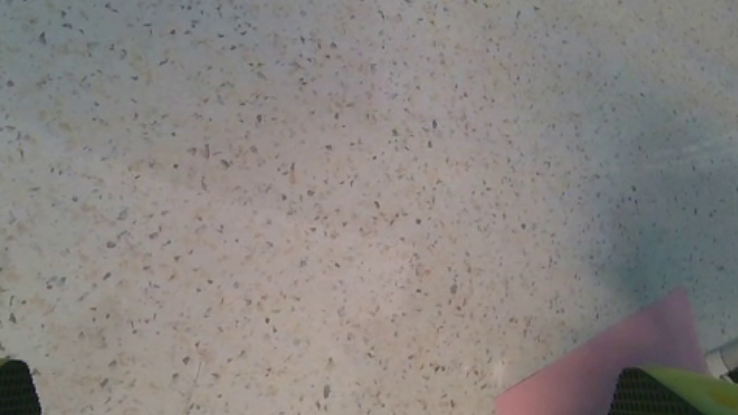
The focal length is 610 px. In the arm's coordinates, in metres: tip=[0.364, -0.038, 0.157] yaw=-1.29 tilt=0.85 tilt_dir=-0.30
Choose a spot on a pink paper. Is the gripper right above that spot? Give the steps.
Pink paper: at (554, 414)
Going straight down, the gripper lands at: (108, 336)
Offset right in the picture ~ 0.234 m
Offset up in the picture ~ -0.047 m
Picture right, in the arm's axes = (cos(yaw), sin(yaw)) = (cos(-1.29), sin(-1.29)) = (0.277, -0.961)
Picture up, in the arm's axes = (-sin(yaw), cos(yaw)) = (0.961, 0.277)
Move = offset right * picture right + offset up * picture up = 0.234 * (0.277, -0.961) + (-0.047) * (0.961, 0.277) = (0.020, -0.238) m
Goal = tip + move = (0.364, -0.038) + (0.020, -0.238) = (0.384, -0.276) m
Length of the move = sqrt(0.020**2 + (-0.238)**2) = 0.239 m
Lined up (within 0.02 m)? 0.239 >= 0.02, so no
